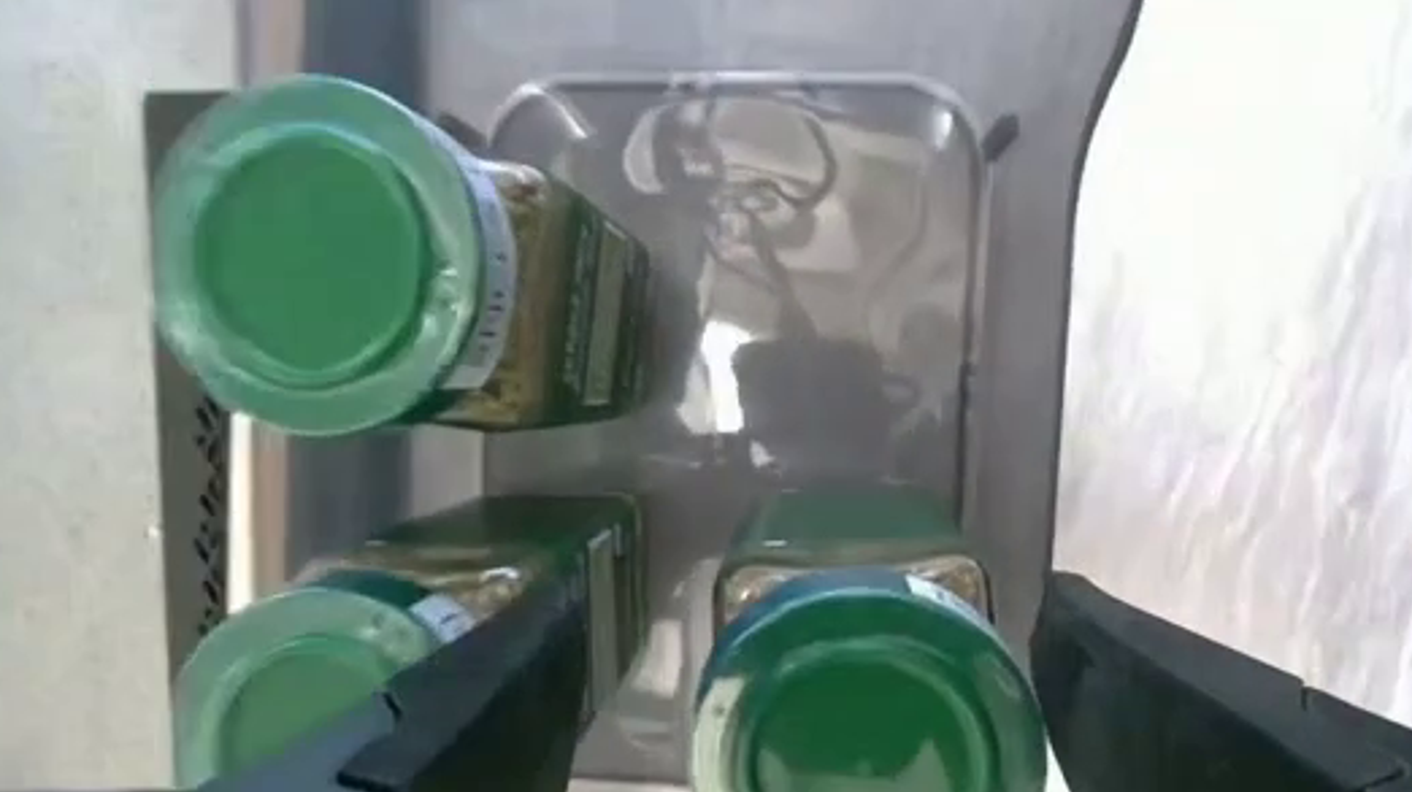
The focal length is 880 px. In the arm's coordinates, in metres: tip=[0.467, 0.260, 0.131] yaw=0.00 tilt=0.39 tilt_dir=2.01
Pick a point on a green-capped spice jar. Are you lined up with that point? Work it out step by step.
Green-capped spice jar: at (869, 741)
Going straight down, the gripper lands at: (804, 624)
Error right in the image ≈ 0.008 m
Error up in the image ≈ -0.011 m
Image right, in the arm's axes = (cos(yaw), sin(yaw)) = (cos(0.00), sin(0.00)) = (1.000, 0.000)
Image up, in the arm's axes = (-sin(yaw), cos(yaw)) = (0.000, 1.000)
Move = error right × image right + error up × image up = 0.008 × (1.000, 0.000) + (-0.011) × (0.000, 1.000) = (0.008, -0.011) m
New position = tip + move = (0.467, 0.260) + (0.008, -0.011) = (0.475, 0.249) m
Length of the move = √(0.008² + (-0.011)²) = 0.014 m
Lined up (within 0.02 m)? 0.014 < 0.02, so yes
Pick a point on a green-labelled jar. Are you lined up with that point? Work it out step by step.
Green-labelled jar: at (401, 285)
Going straight down, the gripper lands at: (804, 624)
Error right in the image ≈ -0.045 m
Error up in the image ≈ 0.041 m
Image right, in the arm's axes = (cos(yaw), sin(yaw)) = (cos(0.00), sin(0.00)) = (1.000, 0.000)
Image up, in the arm's axes = (-sin(yaw), cos(yaw)) = (0.000, 1.000)
Move = error right × image right + error up × image up = -0.045 × (1.000, 0.000) + 0.041 × (0.000, 1.000) = (-0.045, 0.041) m
New position = tip + move = (0.467, 0.260) + (-0.045, 0.041) = (0.422, 0.301) m
Length of the move = √((-0.045)² + 0.041²) = 0.061 m
Lined up (within 0.02 m)? 0.061 ≥ 0.02, so no
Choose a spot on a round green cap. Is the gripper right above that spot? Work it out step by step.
Round green cap: at (317, 250)
Going straight down, the gripper lands at: (804, 624)
Error right in the image ≈ -0.054 m
Error up in the image ≈ 0.045 m
Image right, in the arm's axes = (cos(yaw), sin(yaw)) = (cos(0.00), sin(0.00)) = (1.000, 0.000)
Image up, in the arm's axes = (-sin(yaw), cos(yaw)) = (0.000, 1.000)
Move = error right × image right + error up × image up = -0.054 × (1.000, 0.000) + 0.045 × (0.000, 1.000) = (-0.054, 0.045) m
New position = tip + move = (0.467, 0.260) + (-0.054, 0.045) = (0.413, 0.305) m
Length of the move = √((-0.054)² + 0.045²) = 0.070 m
Lined up (within 0.02 m)? 0.070 ≥ 0.02, so no
